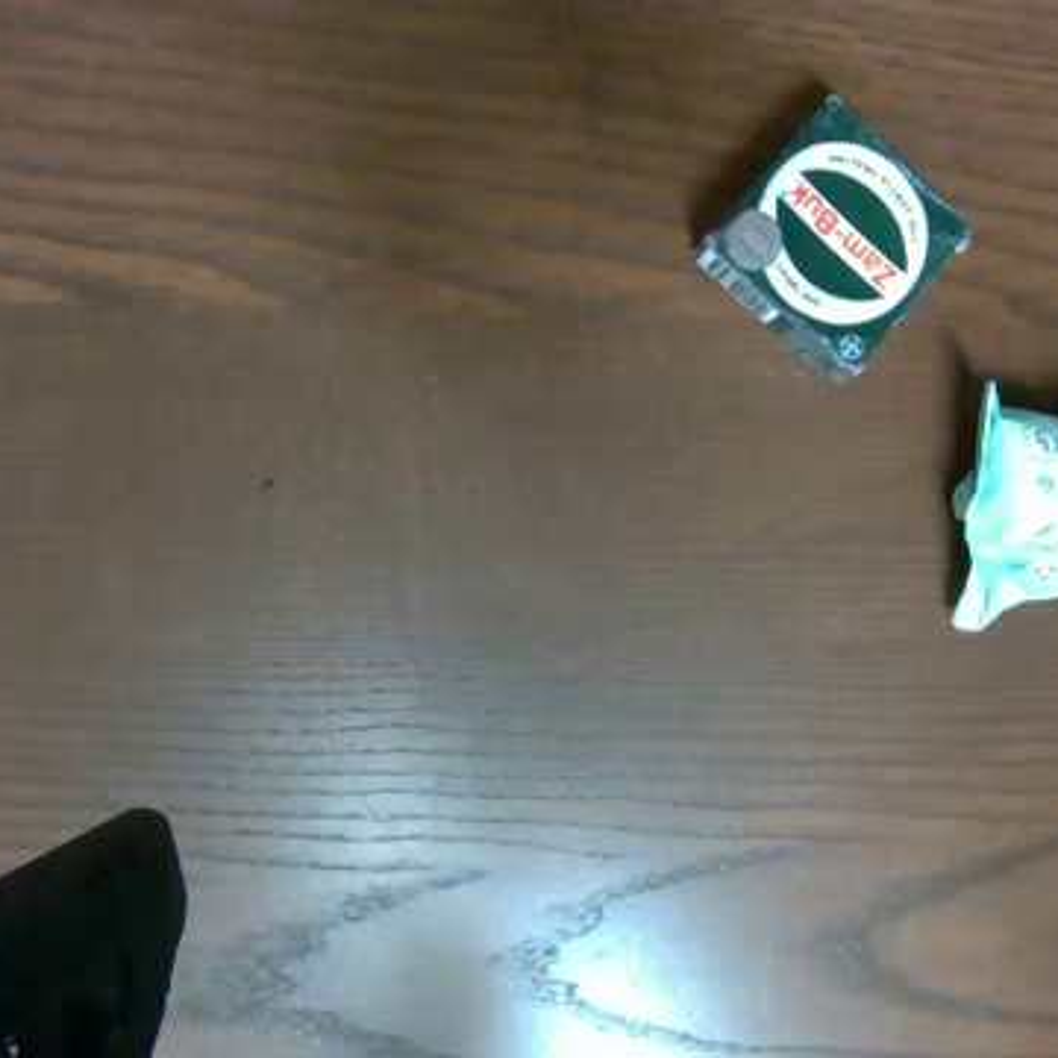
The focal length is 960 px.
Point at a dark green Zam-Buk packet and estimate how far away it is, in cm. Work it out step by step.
Location: (839, 236)
Endpoints: (765, 322), (906, 167)
Size in pixels = sqrt((906 - 765)^2 + (322 - 167)^2) = 210 px
Physical size: about 6.5 cm
Depth = focal length * physical size / size in pixels = 960 * 6.5 / 210 = 29.7 cm
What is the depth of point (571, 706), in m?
0.317
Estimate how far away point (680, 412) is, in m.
0.317
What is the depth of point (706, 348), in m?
0.317
